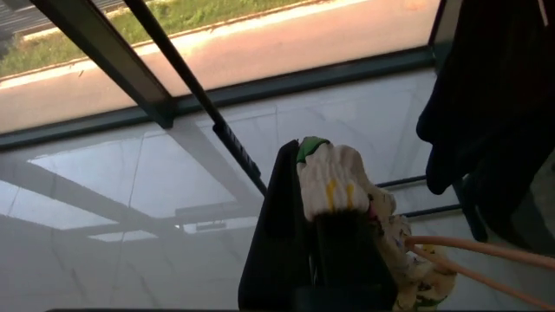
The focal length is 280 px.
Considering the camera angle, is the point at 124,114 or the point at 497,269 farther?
the point at 124,114

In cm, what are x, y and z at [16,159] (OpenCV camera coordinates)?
(-124.8, 1.7, 135.8)

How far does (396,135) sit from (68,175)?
1400 millimetres

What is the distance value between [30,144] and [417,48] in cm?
182.3

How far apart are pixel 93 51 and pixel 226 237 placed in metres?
0.756

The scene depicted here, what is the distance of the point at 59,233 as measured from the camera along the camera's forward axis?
1.147 meters

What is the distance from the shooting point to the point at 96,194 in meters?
1.187

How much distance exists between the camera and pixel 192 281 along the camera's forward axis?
100.1 centimetres

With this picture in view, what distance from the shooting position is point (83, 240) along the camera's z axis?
1117 mm

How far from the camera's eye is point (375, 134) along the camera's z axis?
3.522ft

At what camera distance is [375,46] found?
1.140m

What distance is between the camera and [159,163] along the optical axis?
1.190m

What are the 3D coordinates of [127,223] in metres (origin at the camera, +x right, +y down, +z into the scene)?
(-0.586, 0.263, 1.112)

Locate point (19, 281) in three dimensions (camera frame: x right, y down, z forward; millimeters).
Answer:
(-988, 482, 1093)

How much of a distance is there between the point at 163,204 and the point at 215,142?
1.059ft

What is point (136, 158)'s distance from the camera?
122.0cm

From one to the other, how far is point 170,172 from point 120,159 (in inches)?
9.99

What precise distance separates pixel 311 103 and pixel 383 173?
39.8 centimetres

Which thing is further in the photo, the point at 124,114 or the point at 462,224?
the point at 124,114

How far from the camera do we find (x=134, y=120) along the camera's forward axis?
4.161 ft
